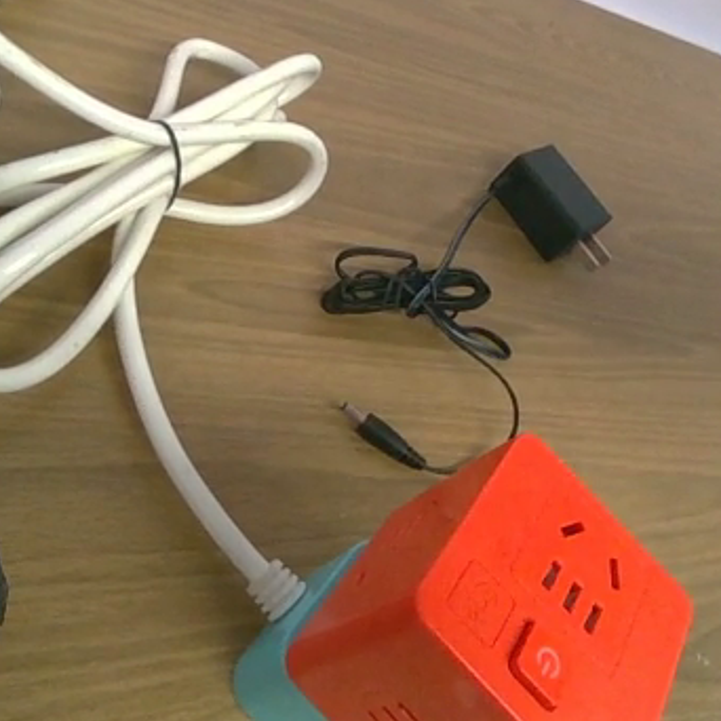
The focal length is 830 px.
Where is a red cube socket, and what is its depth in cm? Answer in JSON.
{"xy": [502, 627], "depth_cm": 16.3}
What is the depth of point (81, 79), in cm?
31.9
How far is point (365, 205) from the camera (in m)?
0.359
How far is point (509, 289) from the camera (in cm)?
37.4
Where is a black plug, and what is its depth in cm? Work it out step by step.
Pixel: (538, 188)
Opposite edges: (528, 237), (588, 188)
Span in the image = √((588 - 528)² + (237 - 188)²) = 77 px
Actual span ≈ 3.9 cm
Distance = focal length · actual span / span in the image = 830 · 3.9 / 77 = 42.0 cm
